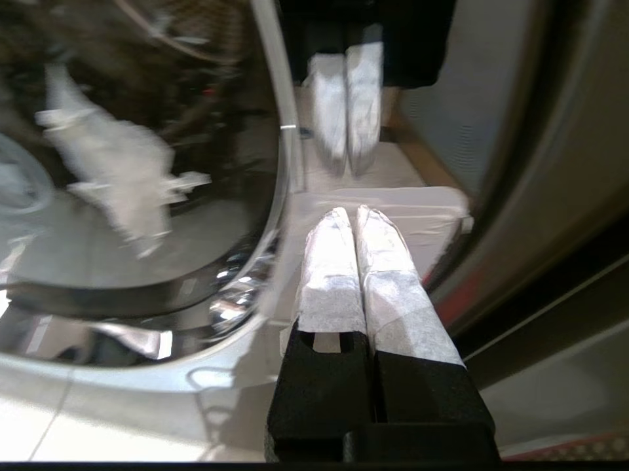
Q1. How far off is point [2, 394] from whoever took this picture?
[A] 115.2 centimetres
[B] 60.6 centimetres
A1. B

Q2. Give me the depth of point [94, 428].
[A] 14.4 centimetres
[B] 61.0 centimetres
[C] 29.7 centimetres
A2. B

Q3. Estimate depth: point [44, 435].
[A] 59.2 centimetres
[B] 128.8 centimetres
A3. A

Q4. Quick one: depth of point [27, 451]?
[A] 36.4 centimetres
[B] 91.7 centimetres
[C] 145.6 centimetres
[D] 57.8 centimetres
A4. D

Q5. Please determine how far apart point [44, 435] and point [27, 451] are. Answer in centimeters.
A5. 2.6 centimetres

